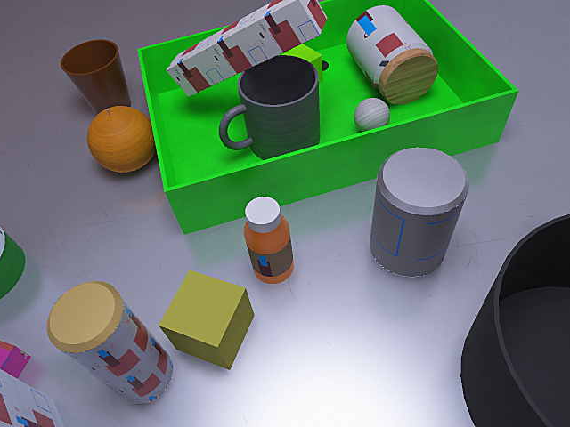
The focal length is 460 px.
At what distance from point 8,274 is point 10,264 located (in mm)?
10

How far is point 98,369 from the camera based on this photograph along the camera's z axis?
32.7 cm

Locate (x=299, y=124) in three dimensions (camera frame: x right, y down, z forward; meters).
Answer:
(0.016, -0.099, 0.514)

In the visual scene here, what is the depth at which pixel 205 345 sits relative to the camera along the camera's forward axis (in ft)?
1.25

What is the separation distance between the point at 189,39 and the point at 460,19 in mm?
408

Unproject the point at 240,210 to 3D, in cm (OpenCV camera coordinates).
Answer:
(-5.0, -0.3, 50.7)

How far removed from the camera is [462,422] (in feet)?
1.24

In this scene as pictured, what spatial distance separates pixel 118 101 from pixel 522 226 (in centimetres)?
51.6

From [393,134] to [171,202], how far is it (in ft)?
0.78

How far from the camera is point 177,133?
1.986ft

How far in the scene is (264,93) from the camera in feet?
1.89

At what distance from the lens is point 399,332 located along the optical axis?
42.5 centimetres

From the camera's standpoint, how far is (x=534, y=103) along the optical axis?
586 mm

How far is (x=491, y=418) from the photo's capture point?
0.34m
